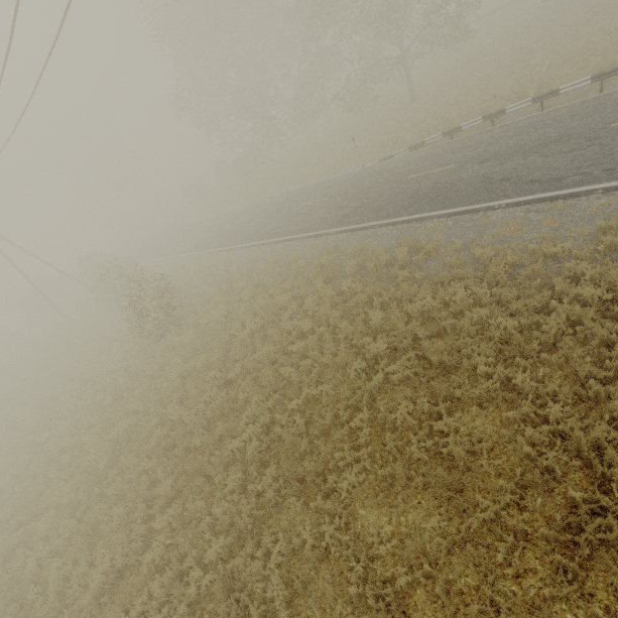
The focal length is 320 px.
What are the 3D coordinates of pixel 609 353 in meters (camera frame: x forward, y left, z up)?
(6.19, -5.74, -0.85)

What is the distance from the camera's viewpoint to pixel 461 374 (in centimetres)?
757

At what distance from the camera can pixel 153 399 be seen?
12.6 m

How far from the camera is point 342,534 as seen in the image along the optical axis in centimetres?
628

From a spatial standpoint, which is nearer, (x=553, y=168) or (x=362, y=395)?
(x=362, y=395)

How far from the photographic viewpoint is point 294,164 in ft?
106

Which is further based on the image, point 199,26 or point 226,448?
point 199,26

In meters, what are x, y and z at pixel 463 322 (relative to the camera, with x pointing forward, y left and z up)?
(8.42, -4.01, -0.35)

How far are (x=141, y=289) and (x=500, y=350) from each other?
52.2ft

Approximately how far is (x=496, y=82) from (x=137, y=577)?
28587mm

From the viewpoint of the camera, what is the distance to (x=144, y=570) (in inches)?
291

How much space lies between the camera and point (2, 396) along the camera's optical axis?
73.1 feet

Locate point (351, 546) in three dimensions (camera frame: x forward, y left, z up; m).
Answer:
(5.88, -0.77, -4.36)

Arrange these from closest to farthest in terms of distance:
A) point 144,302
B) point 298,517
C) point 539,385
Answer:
1. point 539,385
2. point 298,517
3. point 144,302

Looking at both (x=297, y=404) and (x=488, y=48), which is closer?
(x=297, y=404)

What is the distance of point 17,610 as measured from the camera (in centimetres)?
837

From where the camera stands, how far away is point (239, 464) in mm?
8666

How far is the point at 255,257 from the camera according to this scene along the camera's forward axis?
1882 cm

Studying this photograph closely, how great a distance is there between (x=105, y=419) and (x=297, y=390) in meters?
9.99

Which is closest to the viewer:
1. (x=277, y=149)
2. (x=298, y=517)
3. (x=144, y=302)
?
(x=298, y=517)
